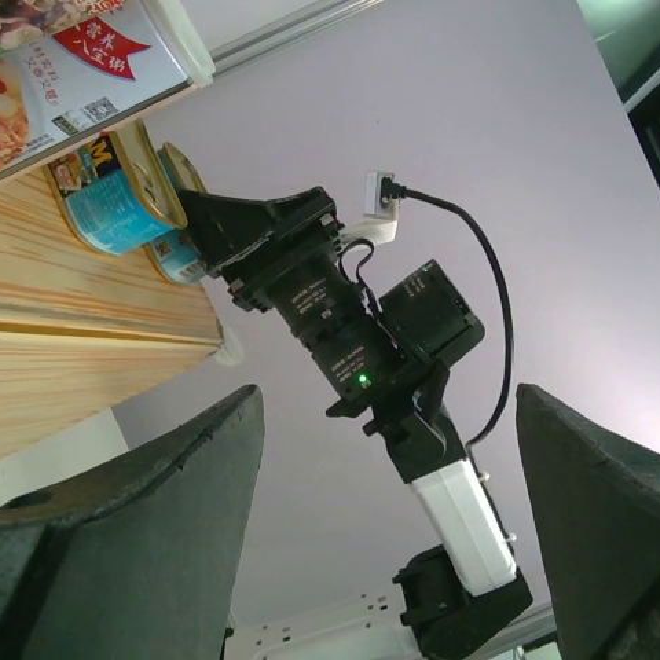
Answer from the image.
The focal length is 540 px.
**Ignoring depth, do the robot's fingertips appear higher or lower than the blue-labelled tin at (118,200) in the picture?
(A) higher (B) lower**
B

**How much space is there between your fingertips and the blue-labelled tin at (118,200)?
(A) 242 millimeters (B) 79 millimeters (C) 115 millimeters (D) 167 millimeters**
A

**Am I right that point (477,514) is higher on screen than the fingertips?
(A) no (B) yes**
A

